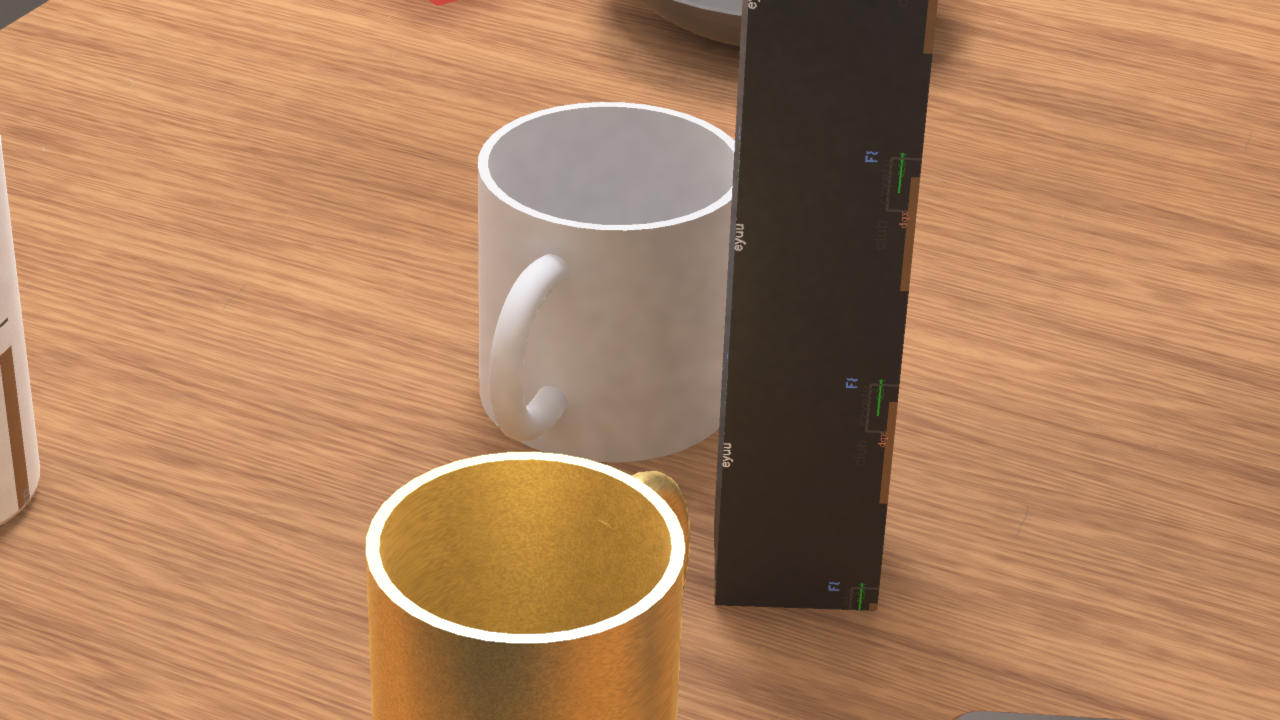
Depth to the mug @ (604, 285), please. Tell me briefly.
Roughly 29.7 inches.
Estimate the true distance between the mug @ (604, 285) and the point at (601, 678). Tell me briefly.
That's roughly 8.0 inches.
From the camera's point of view, how much farther is the point at (606, 268) than the point at (638, 522)? Tell me briefly.
About 5.3 inches further away.
What is the range offset of the point at (1094, 461) behind the point at (847, 154)? Tell me briefly.
5.8 inches.
How far is the point at (594, 543) from where the picture was taken? Tell me briefly.
Looks like 24.8 inches.
What's the depth to the point at (601, 678)? Tell me briefly.
Looks like 22.5 inches.
The point at (783, 410) — depth? Tell me briefly.
Approximately 27.2 inches.
